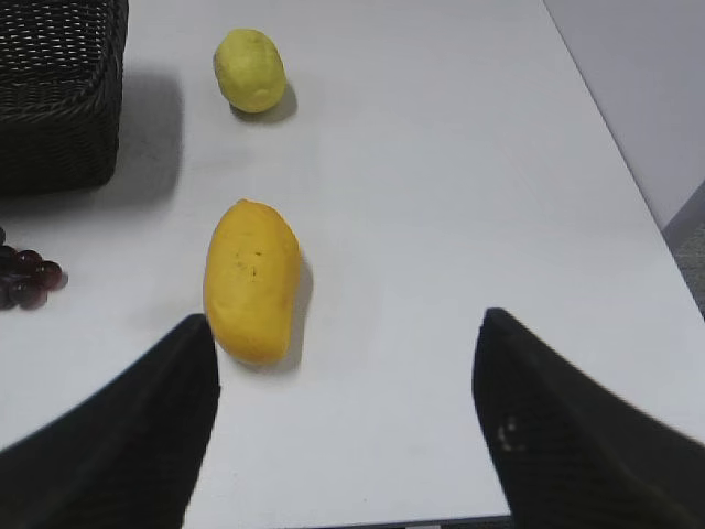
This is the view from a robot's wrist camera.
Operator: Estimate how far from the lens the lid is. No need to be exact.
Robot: not in the image
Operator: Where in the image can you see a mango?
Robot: 252,281
